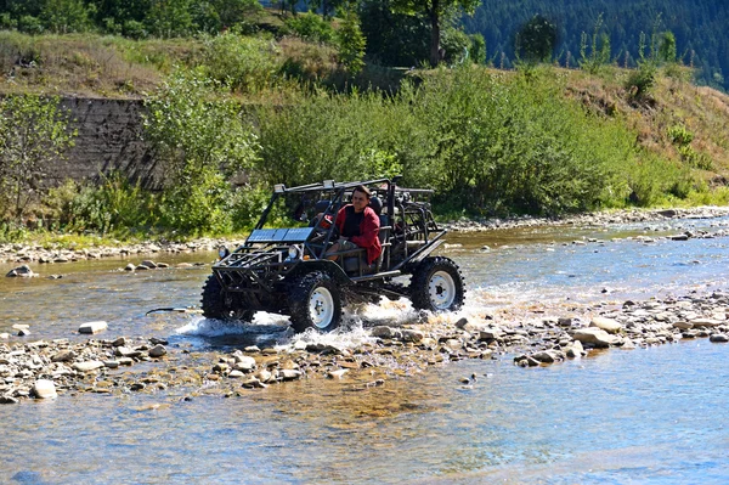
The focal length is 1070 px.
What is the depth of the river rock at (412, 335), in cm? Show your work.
Edge pixels: (401, 334), (424, 336)
Physical span ≈ 28.0 cm
Apparent span = √((424 − 401)² + (336 − 334)²) = 23 px
Depth = focal length × physical span / apparent span = 1070 × 28.0 / 23 = 1302.6 cm
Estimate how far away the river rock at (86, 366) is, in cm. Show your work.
Edge pixels: (73, 368), (103, 363)
Physical span ≈ 34.9 cm
Apparent span = √((103 − 73)² + (368 − 363)²) = 30 px
Depth = focal length × physical span / apparent span = 1070 × 34.9 / 30 = 1244.8 cm
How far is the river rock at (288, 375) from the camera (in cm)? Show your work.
Edge pixels: (277, 375), (302, 374)
Physical span ≈ 27.0 cm
Apparent span = √((302 − 277)² + (375 − 374)²) = 25 px
Depth = focal length × physical span / apparent span = 1070 × 27.0 / 25 = 1155.6 cm
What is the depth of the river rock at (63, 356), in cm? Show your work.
Edge pixels: (50, 358), (76, 355)
Physical span ≈ 30.5 cm
Apparent span = √((76 − 50)² + (358 − 355)²) = 26 px
Depth = focal length × physical span / apparent span = 1070 × 30.5 / 26 = 1255.2 cm
